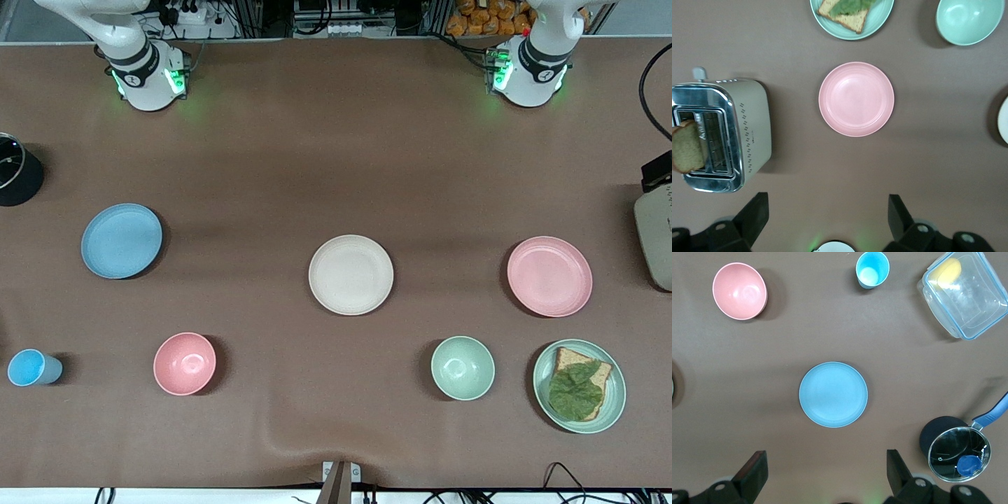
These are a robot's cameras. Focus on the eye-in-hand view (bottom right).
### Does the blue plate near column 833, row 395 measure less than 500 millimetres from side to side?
yes

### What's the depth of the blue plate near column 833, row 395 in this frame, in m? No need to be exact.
roughly 0.61 metres

